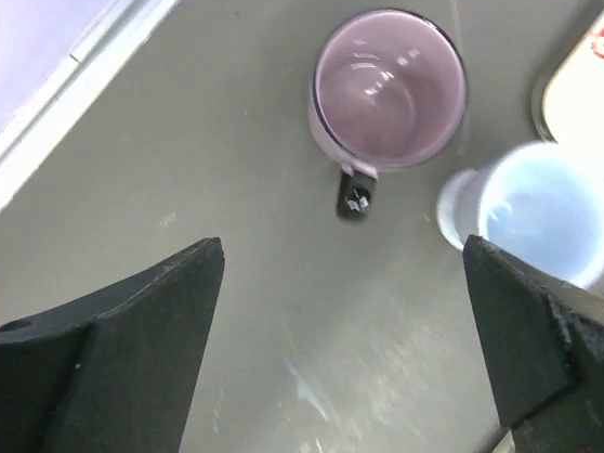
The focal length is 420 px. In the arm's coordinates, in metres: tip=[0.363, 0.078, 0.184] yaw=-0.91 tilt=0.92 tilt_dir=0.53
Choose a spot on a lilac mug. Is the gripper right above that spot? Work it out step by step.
Lilac mug: pixel (388, 101)
Spot straight below the gripper: (306, 229)
Offset right in the picture ≈ 0.061 m
Offset up in the picture ≈ 0.097 m
Picture right, in the arm's axes = (cos(yaw), sin(yaw)) = (cos(-0.91), sin(-0.91)) = (0.614, -0.790)
Picture up, in the arm's axes = (-sin(yaw), cos(yaw)) = (0.790, 0.614)
Move = offset right × picture right + offset up × picture up = 0.061 × (0.614, -0.790) + 0.097 × (0.790, 0.614) = (0.114, 0.011) m
New position = tip + move = (0.363, 0.078) + (0.114, 0.011) = (0.477, 0.089) m
Distance to move = √(0.114² + 0.011²) = 0.115 m
Lined up (within 0.02 m)? 0.115 ≥ 0.02, so no
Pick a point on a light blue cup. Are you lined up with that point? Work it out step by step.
Light blue cup: pixel (534, 203)
Spot straight below the gripper: (306, 229)
Offset right in the picture ≈ 0.138 m
Offset up in the picture ≈ 0.018 m
Picture right, in the arm's axes = (cos(yaw), sin(yaw)) = (cos(-0.91), sin(-0.91)) = (0.614, -0.790)
Picture up, in the arm's axes = (-sin(yaw), cos(yaw)) = (0.790, 0.614)
Move = offset right × picture right + offset up × picture up = 0.138 × (0.614, -0.790) + 0.018 × (0.790, 0.614) = (0.099, -0.098) m
New position = tip + move = (0.363, 0.078) + (0.099, -0.098) = (0.462, -0.020) m
Distance to move = √(0.099² + (-0.098)²) = 0.139 m
Lined up (within 0.02 m)? 0.139 ≥ 0.02, so no
